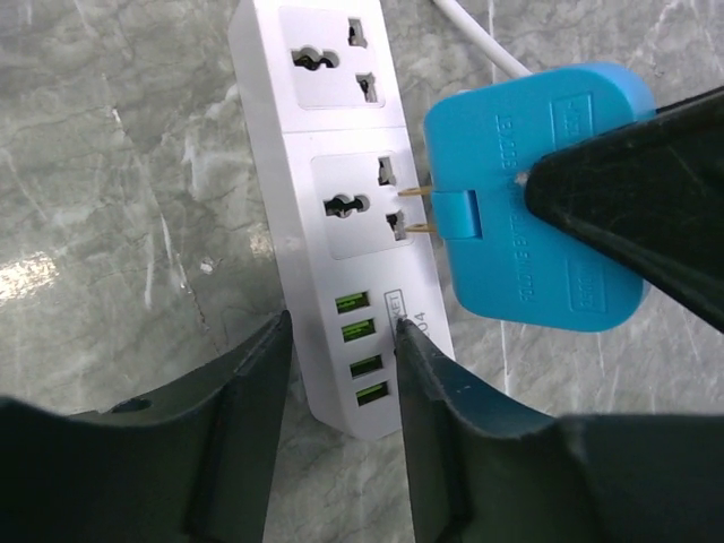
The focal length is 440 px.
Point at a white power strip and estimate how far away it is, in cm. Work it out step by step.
Location: (312, 59)
Edge pixels: (271, 227), (409, 197)
Size in pixels = √((409 − 271)² + (227 − 197)²) = 141 px
Physical size ≈ 5.0 cm
Distance from the camera = focal length × physical size ÷ size in pixels = 440 × 5.0 ÷ 141 = 15.6 cm
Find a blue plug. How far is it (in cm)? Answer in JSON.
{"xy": [518, 270], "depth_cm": 12.4}
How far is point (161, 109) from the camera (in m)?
0.150
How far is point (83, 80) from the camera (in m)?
0.140
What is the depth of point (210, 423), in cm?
7.2
